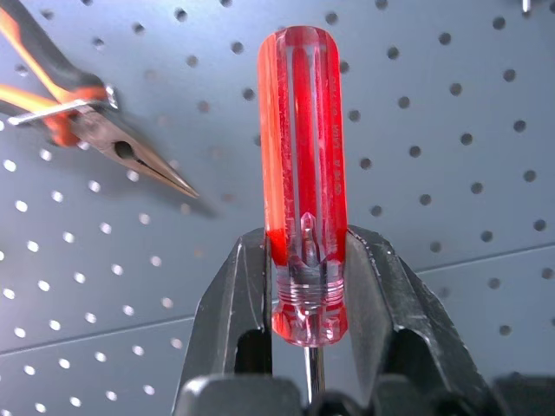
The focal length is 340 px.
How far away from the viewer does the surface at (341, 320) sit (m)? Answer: About 0.10 m.
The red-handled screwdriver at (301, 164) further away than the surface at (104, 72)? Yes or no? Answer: No.
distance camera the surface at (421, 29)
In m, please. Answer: About 0.20 m.
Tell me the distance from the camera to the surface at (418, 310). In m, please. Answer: About 0.07 m.
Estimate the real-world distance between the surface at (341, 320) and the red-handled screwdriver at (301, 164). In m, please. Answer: About 0.05 m.
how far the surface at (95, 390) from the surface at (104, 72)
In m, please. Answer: About 0.21 m.
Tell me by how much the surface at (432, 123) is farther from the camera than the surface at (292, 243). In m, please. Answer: About 0.10 m.
